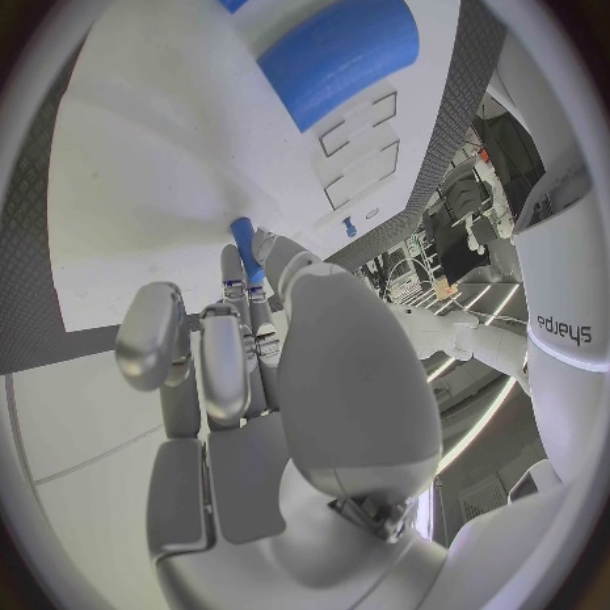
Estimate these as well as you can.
The distance from the camera to point (440, 232) is 1912 millimeters.
Going straight from point (440, 232) to point (340, 139) covers 2653 millimeters.
Of the small blue peg at (245, 251) and point (374, 243), the more distant from the viewpoint is point (374, 243).
